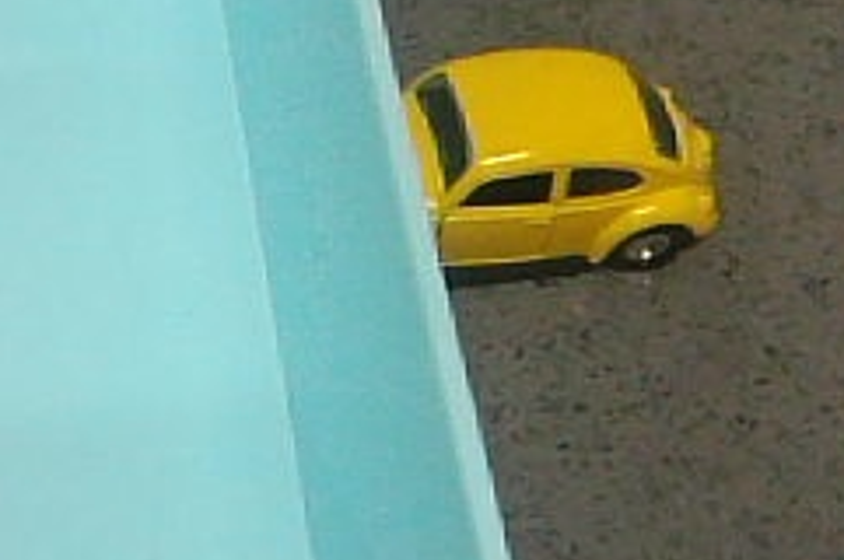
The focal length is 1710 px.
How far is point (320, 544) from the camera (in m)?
0.346
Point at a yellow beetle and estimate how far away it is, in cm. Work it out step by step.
Position in the image: (558, 155)
Endpoints: (562, 50), (562, 257)
Span in pixels = 257 − 50 = 207 px
Real span ≈ 4.6 cm
Depth = focal length × real span / span in pixels = 1710 × 4.6 / 207 = 38.0 cm
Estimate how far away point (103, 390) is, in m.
0.372
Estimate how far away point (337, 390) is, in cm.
32.8
